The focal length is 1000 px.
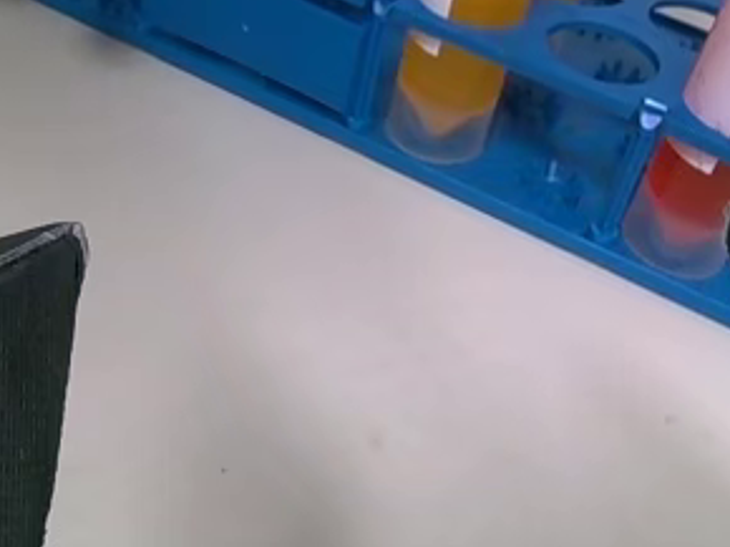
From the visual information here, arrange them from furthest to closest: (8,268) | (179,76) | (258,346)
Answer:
(179,76) > (258,346) > (8,268)

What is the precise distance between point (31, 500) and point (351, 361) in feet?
0.423

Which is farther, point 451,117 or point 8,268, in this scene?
point 451,117

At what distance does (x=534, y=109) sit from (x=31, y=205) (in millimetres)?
135

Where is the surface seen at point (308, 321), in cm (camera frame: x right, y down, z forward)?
(-1.2, 1.0, 21.7)

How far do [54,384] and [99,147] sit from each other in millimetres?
161

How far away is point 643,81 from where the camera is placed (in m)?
0.245

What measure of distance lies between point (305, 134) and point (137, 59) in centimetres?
5.3

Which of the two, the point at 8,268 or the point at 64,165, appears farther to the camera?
the point at 64,165

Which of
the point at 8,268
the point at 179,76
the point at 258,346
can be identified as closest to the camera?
the point at 8,268

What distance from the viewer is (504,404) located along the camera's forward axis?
0.212 metres

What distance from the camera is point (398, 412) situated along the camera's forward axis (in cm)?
20.5

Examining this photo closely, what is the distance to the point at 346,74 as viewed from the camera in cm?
25.0

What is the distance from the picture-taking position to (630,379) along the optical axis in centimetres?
22.5

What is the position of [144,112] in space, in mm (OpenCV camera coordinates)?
(-57, -42, 258)

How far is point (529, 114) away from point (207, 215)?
0.095 m

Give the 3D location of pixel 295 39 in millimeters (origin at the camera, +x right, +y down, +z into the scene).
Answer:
(-17, -59, 250)

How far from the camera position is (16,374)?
0.083 metres

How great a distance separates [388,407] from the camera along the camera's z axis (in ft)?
0.674

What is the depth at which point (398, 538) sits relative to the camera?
184 mm

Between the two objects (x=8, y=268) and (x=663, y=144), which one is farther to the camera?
(x=663, y=144)

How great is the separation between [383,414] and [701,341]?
0.083 meters

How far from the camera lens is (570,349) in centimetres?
22.8
